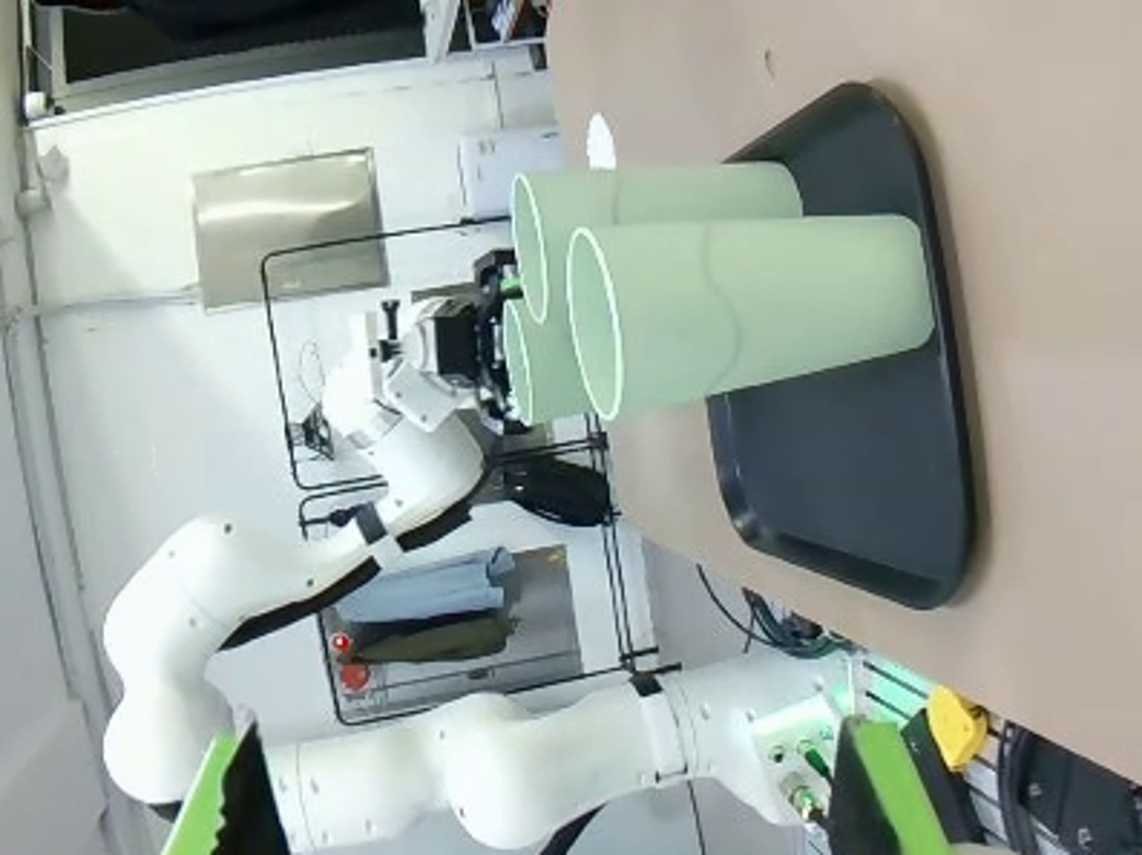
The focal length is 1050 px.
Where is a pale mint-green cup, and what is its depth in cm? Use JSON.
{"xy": [688, 315], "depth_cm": 42.1}
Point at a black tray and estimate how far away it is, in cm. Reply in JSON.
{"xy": [844, 462], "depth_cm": 58.3}
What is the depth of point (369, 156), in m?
4.273
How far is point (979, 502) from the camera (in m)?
0.451
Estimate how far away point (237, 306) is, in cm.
423.3
